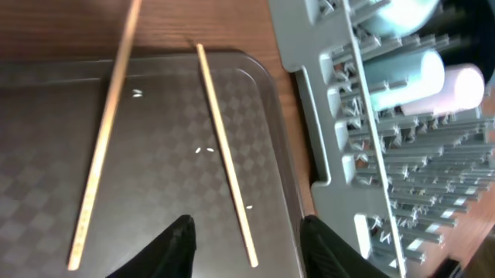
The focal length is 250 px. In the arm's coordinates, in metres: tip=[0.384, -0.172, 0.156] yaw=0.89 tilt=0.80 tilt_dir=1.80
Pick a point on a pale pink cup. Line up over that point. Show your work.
Pale pink cup: pixel (459, 96)
Where the gripper would land: (153, 196)
Gap right in the image ≈ 0.363 m
Gap up in the image ≈ 0.130 m
Image right, in the arm's axes = (cos(yaw), sin(yaw)) = (cos(0.89), sin(0.89)) = (0.629, 0.777)
Image up, in the arm's axes = (-sin(yaw), cos(yaw)) = (-0.777, 0.629)
Move = gap right × image right + gap up × image up = 0.363 × (0.629, 0.777) + 0.130 × (-0.777, 0.629) = (0.127, 0.364) m
New position = tip + move = (0.384, -0.172) + (0.127, 0.364) = (0.511, 0.192) m
Length of the move = √(0.127² + 0.364²) = 0.386 m
Lined up before moving (within 0.02 m)? 0.386 ≥ 0.02, so no
